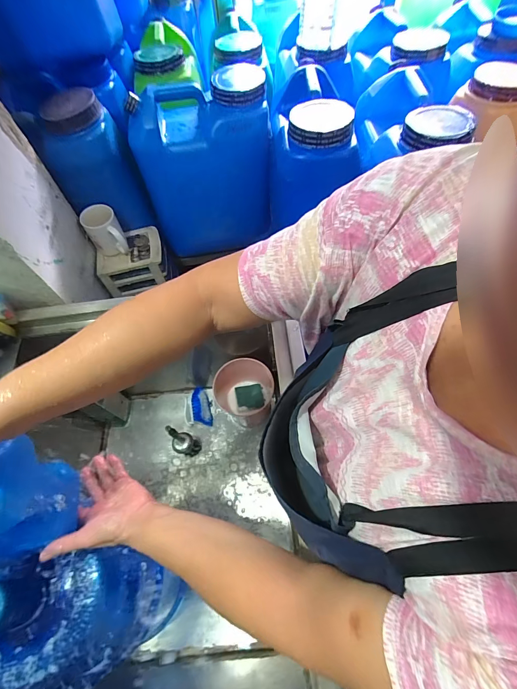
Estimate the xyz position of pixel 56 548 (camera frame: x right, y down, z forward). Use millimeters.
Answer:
(-245, 248, 395)

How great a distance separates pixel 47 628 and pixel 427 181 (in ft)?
2.130

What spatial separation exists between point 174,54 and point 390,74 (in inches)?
20.30

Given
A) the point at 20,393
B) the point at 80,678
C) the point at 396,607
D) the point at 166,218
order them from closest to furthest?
1. the point at 396,607
2. the point at 20,393
3. the point at 80,678
4. the point at 166,218

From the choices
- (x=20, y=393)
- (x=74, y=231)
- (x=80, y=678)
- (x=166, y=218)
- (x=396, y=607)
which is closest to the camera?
(x=396, y=607)

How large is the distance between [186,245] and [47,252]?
1.288ft

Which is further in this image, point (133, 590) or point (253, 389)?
point (253, 389)

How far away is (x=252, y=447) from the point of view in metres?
0.902

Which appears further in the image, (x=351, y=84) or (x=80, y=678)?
(x=351, y=84)

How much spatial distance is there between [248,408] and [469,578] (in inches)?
27.79

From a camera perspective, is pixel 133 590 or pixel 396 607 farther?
pixel 133 590

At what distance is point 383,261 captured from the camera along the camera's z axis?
0.242 m

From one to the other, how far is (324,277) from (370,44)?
1101mm

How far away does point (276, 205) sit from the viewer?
746 millimetres

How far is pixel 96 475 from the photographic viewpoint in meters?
0.497

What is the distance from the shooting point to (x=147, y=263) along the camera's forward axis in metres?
0.825

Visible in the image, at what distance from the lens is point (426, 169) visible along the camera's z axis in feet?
0.759

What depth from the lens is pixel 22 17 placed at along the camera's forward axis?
0.688 m

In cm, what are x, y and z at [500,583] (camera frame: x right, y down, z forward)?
(12.2, 12.0, 16.4)

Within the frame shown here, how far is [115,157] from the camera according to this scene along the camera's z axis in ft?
2.394

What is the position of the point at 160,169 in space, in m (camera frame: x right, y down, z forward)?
(-0.229, -0.409, 0.762)

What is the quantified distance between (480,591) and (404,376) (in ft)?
0.412

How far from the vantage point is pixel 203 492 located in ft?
2.816
